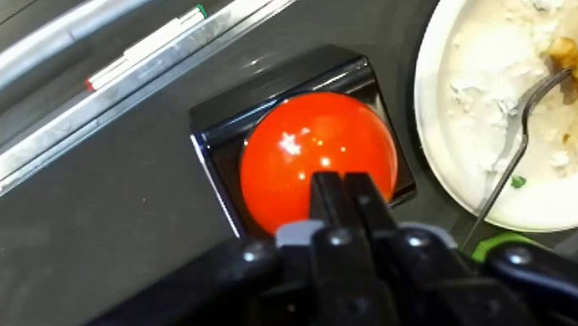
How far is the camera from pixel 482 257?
466 mm

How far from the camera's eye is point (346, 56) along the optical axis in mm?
361

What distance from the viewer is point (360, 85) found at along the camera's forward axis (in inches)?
13.51

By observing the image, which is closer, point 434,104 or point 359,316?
point 359,316

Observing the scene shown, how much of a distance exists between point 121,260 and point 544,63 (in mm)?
327

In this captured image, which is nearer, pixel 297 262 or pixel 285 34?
pixel 297 262

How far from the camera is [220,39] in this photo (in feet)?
1.333

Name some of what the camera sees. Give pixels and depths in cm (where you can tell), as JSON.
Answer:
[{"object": "dark counter", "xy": [103, 252], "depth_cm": 41.7}, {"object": "plate", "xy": [431, 84], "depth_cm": 41.4}, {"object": "green cup", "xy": [498, 241]}, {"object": "orange button", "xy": [299, 143], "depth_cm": 32.0}]

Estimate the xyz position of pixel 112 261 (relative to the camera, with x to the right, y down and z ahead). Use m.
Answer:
(-0.123, 0.069, 0.420)

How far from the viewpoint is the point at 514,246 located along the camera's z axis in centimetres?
13.0

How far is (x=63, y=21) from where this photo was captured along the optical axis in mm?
461

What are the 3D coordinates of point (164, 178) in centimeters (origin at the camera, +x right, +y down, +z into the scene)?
(-8.6, 1.1, 41.4)

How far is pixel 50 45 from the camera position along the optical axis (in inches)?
18.19

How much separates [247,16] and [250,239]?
0.309 metres

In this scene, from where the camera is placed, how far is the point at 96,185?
0.405 metres

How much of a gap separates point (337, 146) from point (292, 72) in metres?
0.077

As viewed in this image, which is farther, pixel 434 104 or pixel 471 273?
pixel 434 104

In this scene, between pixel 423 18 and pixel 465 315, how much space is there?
353 mm
